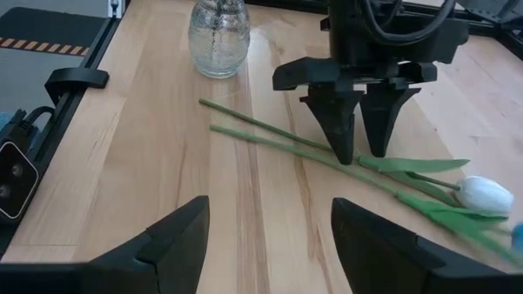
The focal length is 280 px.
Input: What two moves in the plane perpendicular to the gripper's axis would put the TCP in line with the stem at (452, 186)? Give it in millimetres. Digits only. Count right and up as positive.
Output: (203, -74)
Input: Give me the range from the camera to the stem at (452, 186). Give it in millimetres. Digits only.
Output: 289
